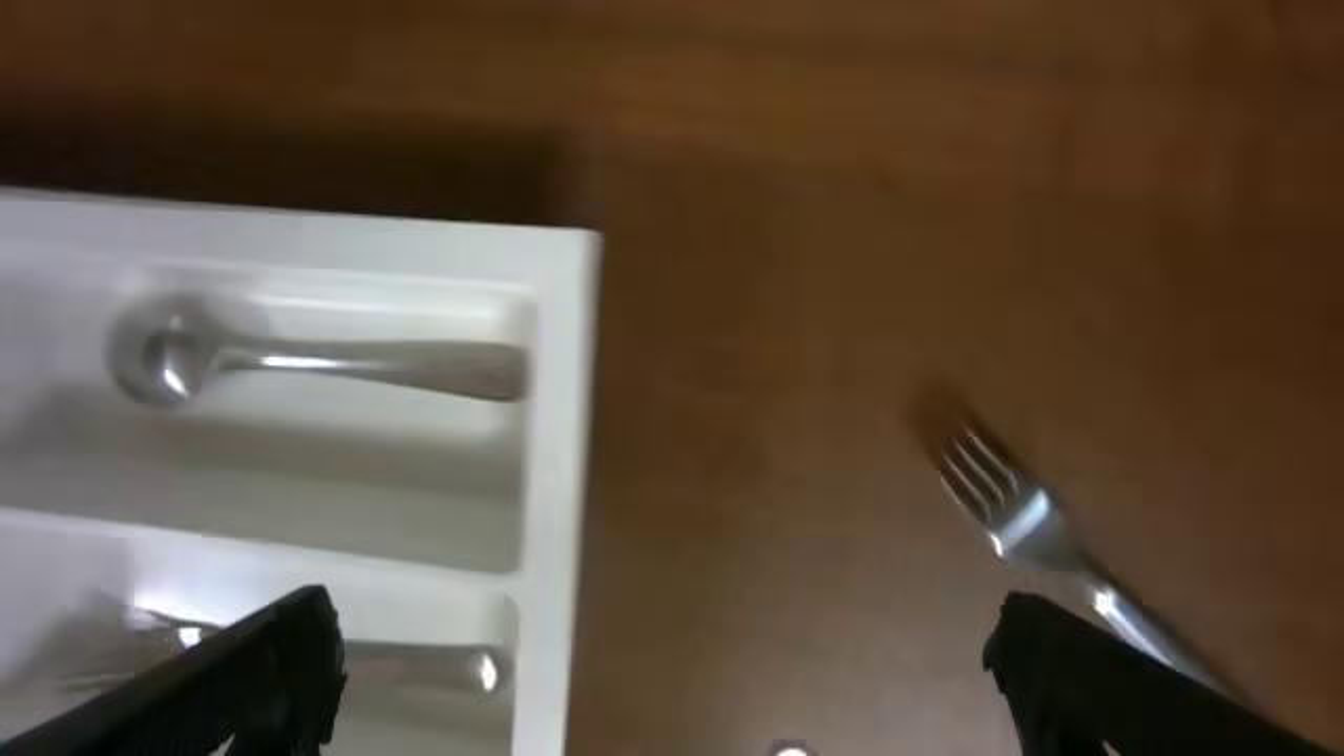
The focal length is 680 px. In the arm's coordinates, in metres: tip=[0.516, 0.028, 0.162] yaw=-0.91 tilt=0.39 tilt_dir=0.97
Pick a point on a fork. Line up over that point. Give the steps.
Fork: at (996, 492)
Spot straight below the gripper: (723, 443)
Error right in the picture ≈ 0.100 m
Error up in the picture ≈ -0.016 m
Picture right, in the arm's axes = (cos(yaw), sin(yaw)) = (cos(-0.91), sin(-0.91)) = (0.614, -0.790)
Picture up, in the arm's axes = (-sin(yaw), cos(yaw)) = (0.790, 0.614)
Move = error right × picture right + error up × picture up = 0.100 × (0.614, -0.790) + (-0.016) × (0.790, 0.614) = (0.049, -0.089) m
New position = tip + move = (0.516, 0.028) + (0.049, -0.089) = (0.565, -0.061) m
Length of the move = √(0.049² + (-0.089)²) = 0.102 m
Lined up before the move (within 0.02 m)? 0.102 ≥ 0.02, so no
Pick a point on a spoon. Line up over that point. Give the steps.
Spoon: at (175, 347)
Spot straight below the gripper: (723, 443)
Error right in the picture ≈ -0.231 m
Error up in the picture ≈ 0.035 m
Picture right, in the arm's axes = (cos(yaw), sin(yaw)) = (cos(-0.91), sin(-0.91)) = (0.614, -0.790)
Picture up, in the arm's axes = (-sin(yaw), cos(yaw)) = (0.790, 0.614)
Move = error right × picture right + error up × picture up = -0.231 × (0.614, -0.790) + 0.035 × (0.790, 0.614) = (-0.114, 0.204) m
New position = tip + move = (0.516, 0.028) + (-0.114, 0.204) = (0.402, 0.232) m
Length of the move = √((-0.114)² + 0.204²) = 0.234 m
Lined up before the move (within 0.02 m)? 0.234 ≥ 0.02, so no
